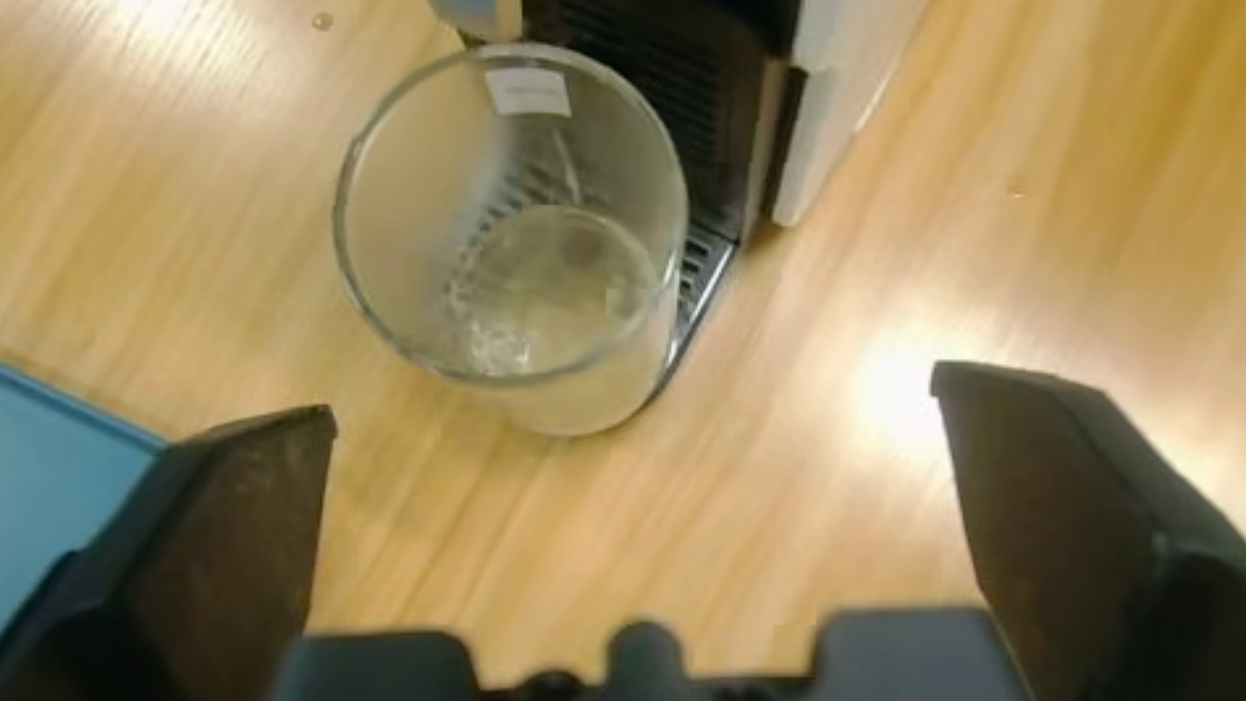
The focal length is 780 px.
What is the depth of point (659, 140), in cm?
15.9
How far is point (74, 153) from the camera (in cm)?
28.5
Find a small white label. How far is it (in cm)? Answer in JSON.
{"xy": [528, 87], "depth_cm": 16.8}
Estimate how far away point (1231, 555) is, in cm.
7.1
